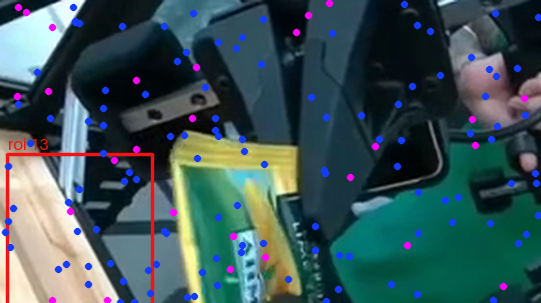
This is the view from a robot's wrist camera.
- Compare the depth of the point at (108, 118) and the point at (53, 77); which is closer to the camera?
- The point at (108, 118)
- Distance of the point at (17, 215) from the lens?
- 55.0 cm
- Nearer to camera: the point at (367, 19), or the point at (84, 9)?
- The point at (367, 19)
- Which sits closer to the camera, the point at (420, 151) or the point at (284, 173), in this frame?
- The point at (284, 173)
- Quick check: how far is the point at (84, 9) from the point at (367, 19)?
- 48.9 cm
